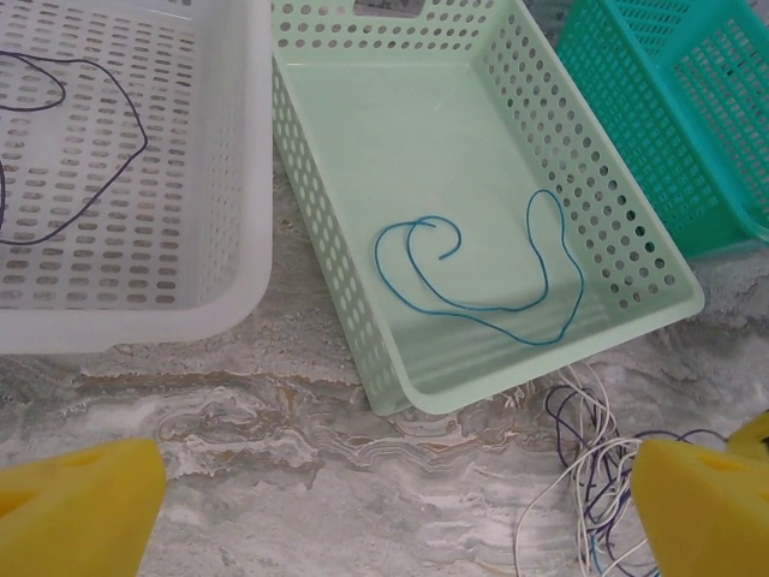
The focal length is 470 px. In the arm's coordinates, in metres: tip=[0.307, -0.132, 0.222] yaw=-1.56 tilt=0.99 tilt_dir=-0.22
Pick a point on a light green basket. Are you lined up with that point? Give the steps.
Light green basket: at (447, 111)
Going straight down, the gripper lands at: (276, 516)
Offset right in the image ≈ 0.118 m
Offset up in the image ≈ 0.355 m
Image right, in the arm's axes = (cos(yaw), sin(yaw)) = (cos(-1.56), sin(-1.56)) = (0.011, -1.000)
Image up, in the arm's axes = (-sin(yaw), cos(yaw)) = (1.000, 0.011)
Move = offset right * image right + offset up * image up = 0.118 * (0.011, -1.000) + 0.355 * (1.000, 0.011) = (0.356, -0.114) m
New position = tip + move = (0.307, -0.132) + (0.356, -0.114) = (0.663, -0.246) m
Length of the move = sqrt(0.356^2 + (-0.114)^2) = 0.374 m
Lined up (within 0.02 m)? 0.374 >= 0.02, so no
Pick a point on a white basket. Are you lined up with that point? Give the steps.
White basket: at (166, 261)
Going straight down, the gripper lands at: (276, 516)
Offset right in the image ≈ -0.088 m
Offset up in the image ≈ 0.145 m
Image right, in the arm's axes = (cos(yaw), sin(yaw)) = (cos(-1.56), sin(-1.56)) = (0.011, -1.000)
Image up, in the arm's axes = (-sin(yaw), cos(yaw)) = (1.000, 0.011)
Move = offset right * image right + offset up * image up = -0.088 * (0.011, -1.000) + 0.145 * (1.000, 0.011) = (0.144, 0.090) m
New position = tip + move = (0.307, -0.132) + (0.144, 0.090) = (0.451, -0.042) m
Length of the move = sqrt(0.144^2 + 0.090^2) = 0.170 m
Lined up (within 0.02 m)? 0.170 >= 0.02, so no
